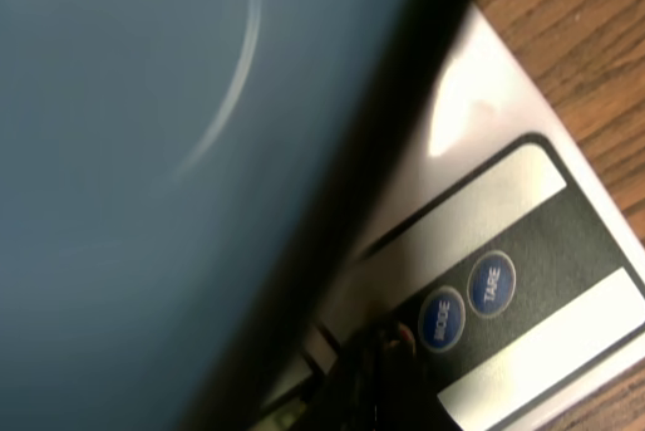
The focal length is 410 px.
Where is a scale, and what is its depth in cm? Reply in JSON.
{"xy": [503, 263], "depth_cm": 9.5}
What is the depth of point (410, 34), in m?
0.096
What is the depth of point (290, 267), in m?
0.102
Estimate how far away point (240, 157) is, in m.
0.107
